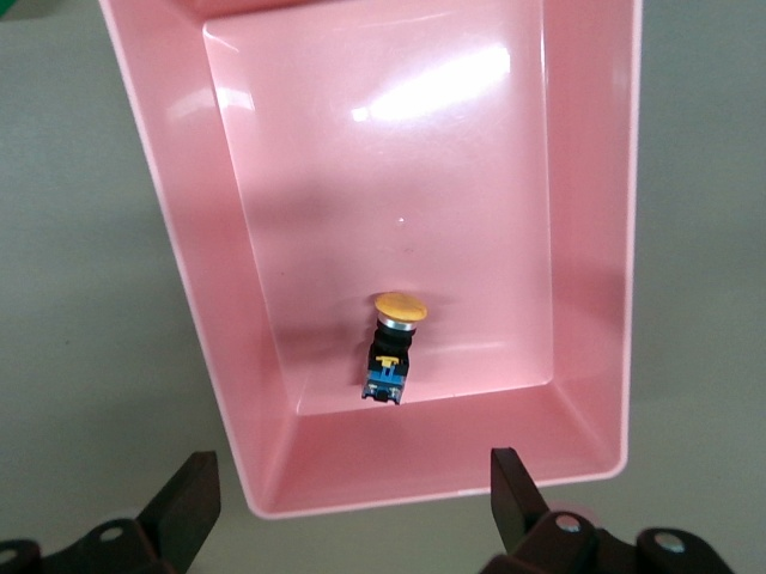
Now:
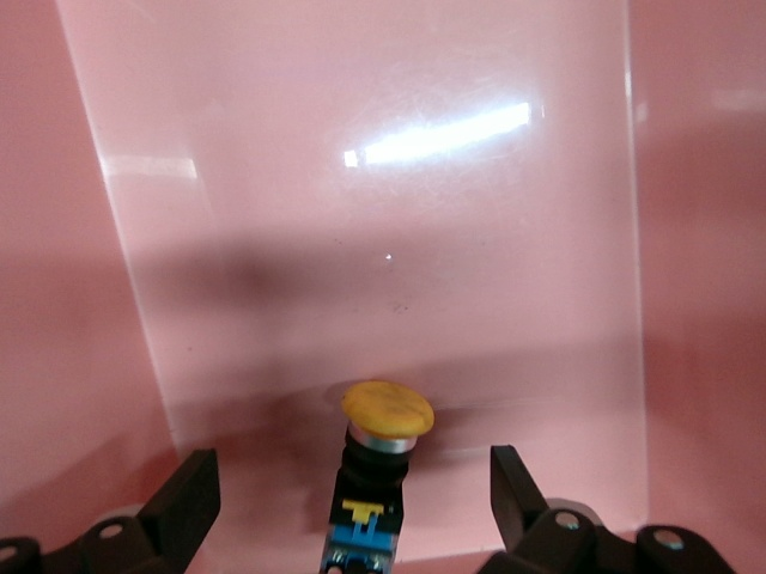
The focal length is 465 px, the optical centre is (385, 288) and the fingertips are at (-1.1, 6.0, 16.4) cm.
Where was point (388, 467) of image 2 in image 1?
[401, 338]
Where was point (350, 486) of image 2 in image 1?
[379, 350]
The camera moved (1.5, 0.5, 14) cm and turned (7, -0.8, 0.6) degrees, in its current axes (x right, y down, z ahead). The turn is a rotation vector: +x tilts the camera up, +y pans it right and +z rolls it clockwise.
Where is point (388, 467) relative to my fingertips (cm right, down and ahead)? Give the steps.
Same point in image 1: (401, 338)
Lens distortion: small
Corrected for the turn = (401, 338) rotated by (-7, 0.8, -0.6) degrees = (409, 396)
Parallax in y = 396 - 467 = -71 px
Pixels from centre = 396 - 288 = 108 px
Depth = (focal length * move down - pixels from centre * move ahead) / parallax = (465 * 0.5 - 108 * 14) / (-71) = (232.5 - 1512) / (-71) = -1279.5 / (-71) = 18.0 cm
Right of the camera = (x - centre x) * depth / focal length = (388 - 385) * 18.0 / 465 = 0.1 cm
Down from the camera = (y - centre y) * depth / focal length = (467 - 288) * 18.0 / 465 = 6.9 cm
Offset = (right, down, depth) - fingertips = (0.1, 6.9, 18.0) - (-1.1, 6.0, 16.4) = (1.2, 0.9, 1.6) cm
Between the fingers? maybe
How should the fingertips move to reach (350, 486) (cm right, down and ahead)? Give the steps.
Same point in image 1: (379, 350)
Lens distortion: small
Corrected for the turn = (379, 350) rotated by (-7, 0.8, -0.6) degrees = (386, 409)
Parallax in y = 409 - 486 = -77 px
Pixels from centre = 409 - 288 = 121 px
Depth = (focal length * move down - pixels from centre * move ahead) / parallax = (465 * 0.5 - 121 * 14) / (-77) = (232.5 - 1694) / (-77) = -1461.5 / (-77) = 19.0 cm
Right of the camera = (x - centre x) * depth / focal length = (350 - 385) * 19.0 / 465 = -1.4 cm
Down from the camera = (y - centre y) * depth / focal length = (486 - 288) * 19.0 / 465 = 8.1 cm
Offset = (right, down, depth) - fingertips = (-1.4, 8.1, 19.0) - (-1.1, 6.0, 16.4) = (-0.3, 2.1, 2.6) cm
Between the fingers? no
